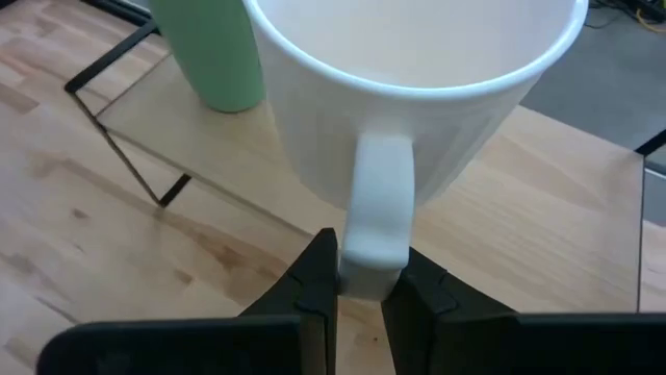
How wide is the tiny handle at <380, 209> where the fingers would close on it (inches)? 0.5 in
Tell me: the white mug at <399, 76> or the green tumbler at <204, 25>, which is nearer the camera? The white mug
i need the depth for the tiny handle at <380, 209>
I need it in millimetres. 74 mm
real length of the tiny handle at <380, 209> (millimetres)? 39 mm
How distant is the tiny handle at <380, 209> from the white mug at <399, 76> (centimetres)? 8.3 cm
